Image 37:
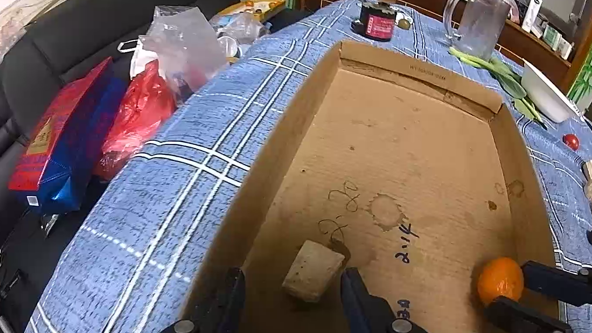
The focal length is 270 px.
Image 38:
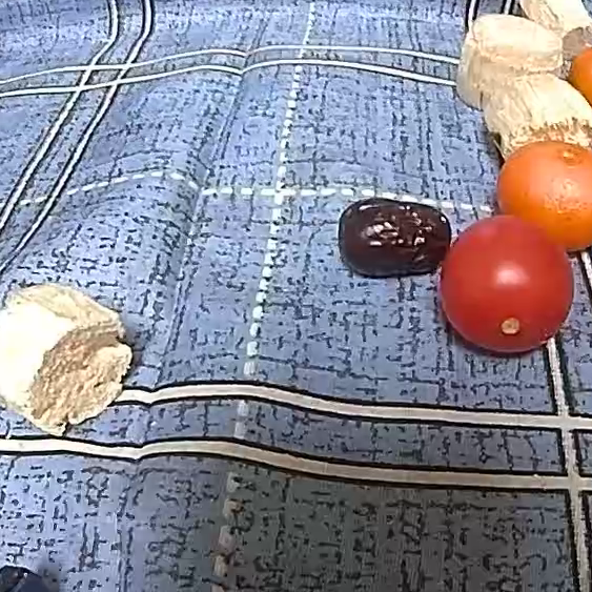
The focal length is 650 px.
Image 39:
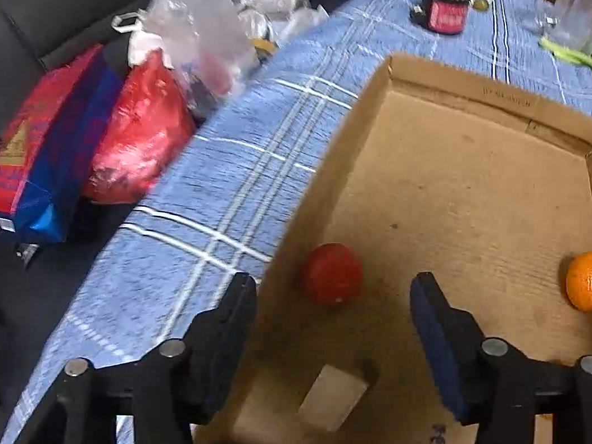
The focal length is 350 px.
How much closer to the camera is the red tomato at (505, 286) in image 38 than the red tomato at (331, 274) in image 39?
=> 1.3 inches
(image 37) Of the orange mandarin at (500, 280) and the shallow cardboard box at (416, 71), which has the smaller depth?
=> the orange mandarin
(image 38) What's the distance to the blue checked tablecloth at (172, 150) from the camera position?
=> 7.3 inches
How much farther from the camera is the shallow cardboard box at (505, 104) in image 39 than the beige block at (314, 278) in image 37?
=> 5.2 inches
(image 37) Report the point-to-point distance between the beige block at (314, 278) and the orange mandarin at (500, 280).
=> 4.5 inches
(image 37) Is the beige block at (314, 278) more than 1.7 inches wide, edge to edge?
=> no
